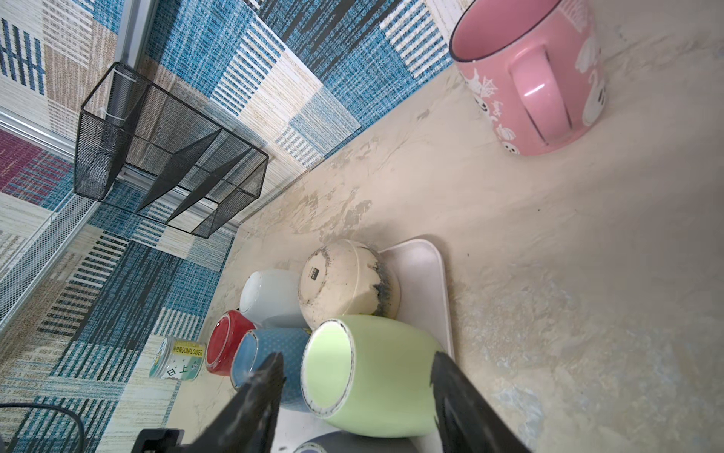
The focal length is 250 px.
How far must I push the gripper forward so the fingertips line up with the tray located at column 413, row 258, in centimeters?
18.5
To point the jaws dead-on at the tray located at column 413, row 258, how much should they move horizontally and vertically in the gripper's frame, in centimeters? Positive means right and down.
(6.2, 7.6)
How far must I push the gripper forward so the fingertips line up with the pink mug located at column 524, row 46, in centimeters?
13.1
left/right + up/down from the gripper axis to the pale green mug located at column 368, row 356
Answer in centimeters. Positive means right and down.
(0.6, 5.9)
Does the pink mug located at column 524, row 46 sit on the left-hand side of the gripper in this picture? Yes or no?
no
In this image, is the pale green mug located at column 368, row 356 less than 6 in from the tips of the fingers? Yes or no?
yes
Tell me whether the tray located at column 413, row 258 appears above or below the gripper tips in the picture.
above
